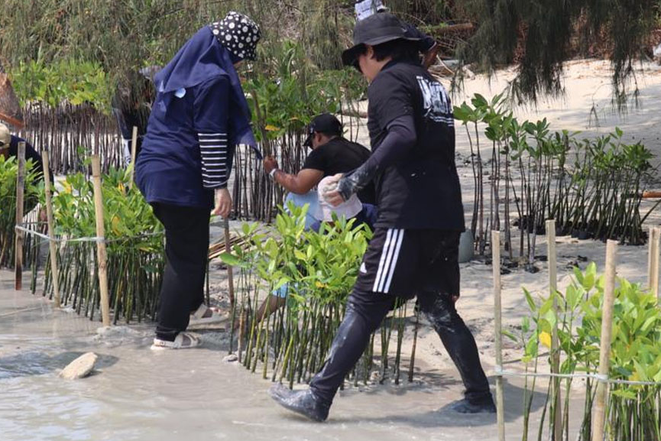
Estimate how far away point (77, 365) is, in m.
4.508
